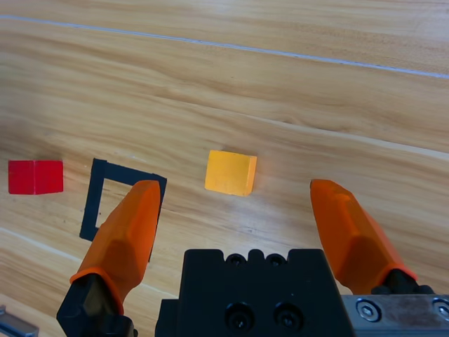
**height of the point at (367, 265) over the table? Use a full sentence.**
The point at (367, 265) is 17.6 cm above the table.

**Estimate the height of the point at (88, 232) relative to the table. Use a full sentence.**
Measured up from the table, the point at (88, 232) is at 0.0 cm.

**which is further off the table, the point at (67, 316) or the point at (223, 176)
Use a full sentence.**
The one that's higher is the point at (67, 316).

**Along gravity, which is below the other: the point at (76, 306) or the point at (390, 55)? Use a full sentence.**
The one that's lower is the point at (390, 55).

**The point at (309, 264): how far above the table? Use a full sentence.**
Measured up from the table, the point at (309, 264) is at 20.5 cm.

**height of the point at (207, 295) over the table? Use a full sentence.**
Measured up from the table, the point at (207, 295) is at 22.1 cm.

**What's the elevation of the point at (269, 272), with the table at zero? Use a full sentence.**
Relative to the table, the height of the point at (269, 272) is 21.0 cm.

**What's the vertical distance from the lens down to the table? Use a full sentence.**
The lens's height over the table is 28.6 cm.

